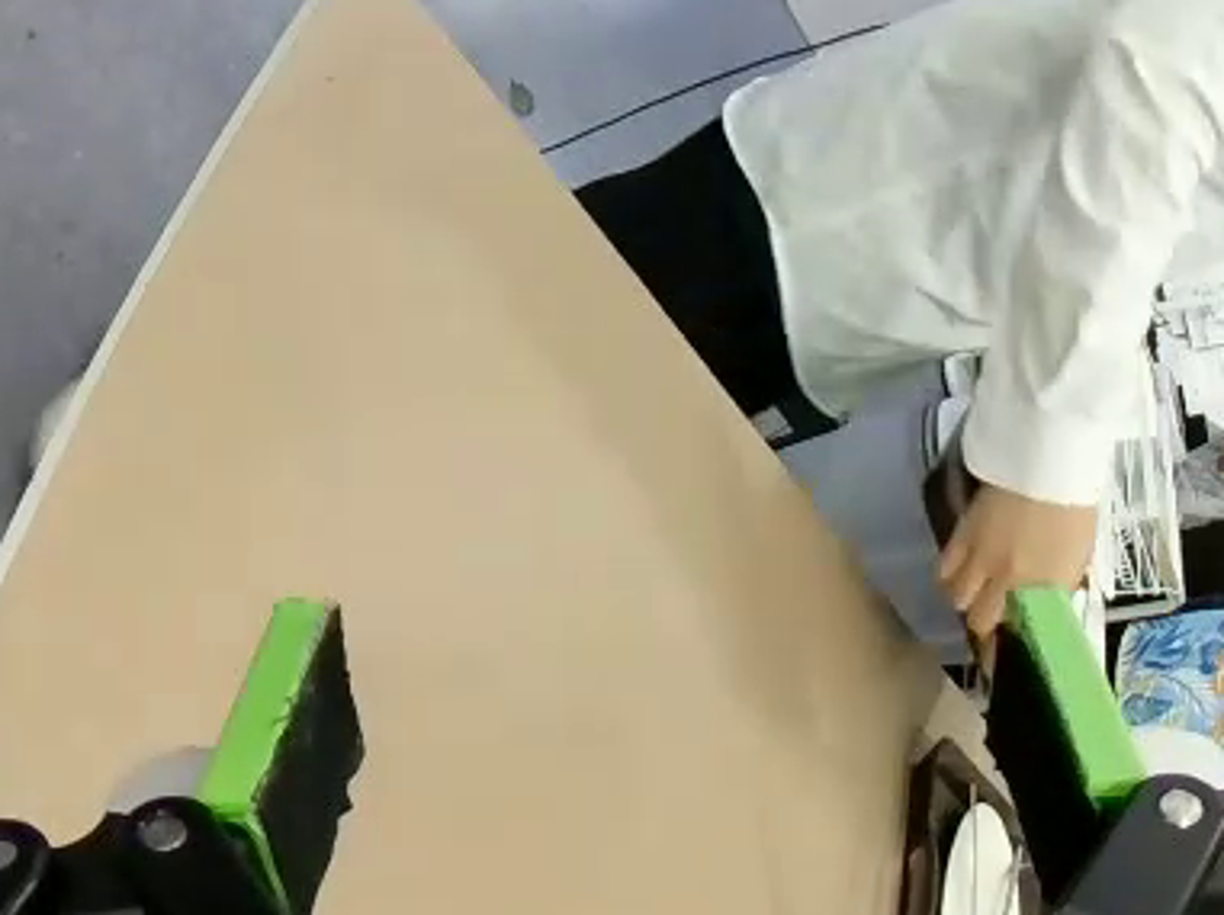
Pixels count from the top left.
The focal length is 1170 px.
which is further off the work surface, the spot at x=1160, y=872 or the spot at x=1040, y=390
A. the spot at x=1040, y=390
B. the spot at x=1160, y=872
B
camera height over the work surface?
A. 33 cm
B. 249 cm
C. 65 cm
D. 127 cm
A
